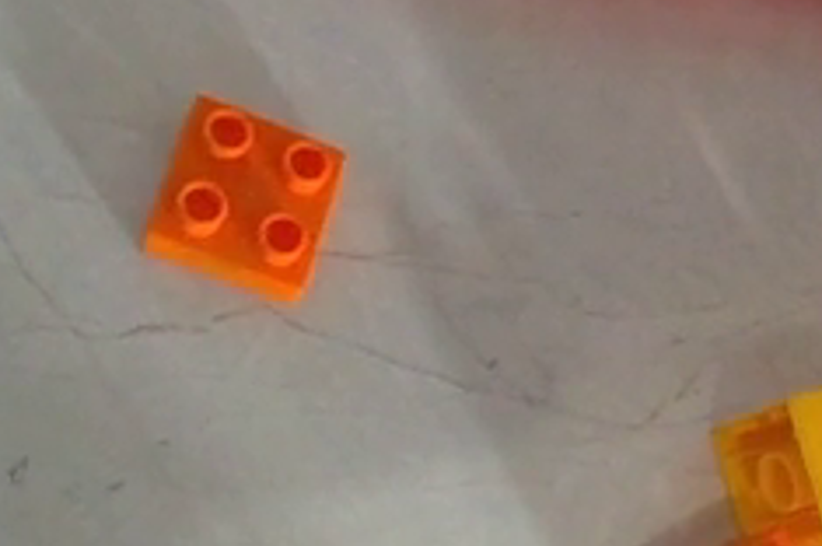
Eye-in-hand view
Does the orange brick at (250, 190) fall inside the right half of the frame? no
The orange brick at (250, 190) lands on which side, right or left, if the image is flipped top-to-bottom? left
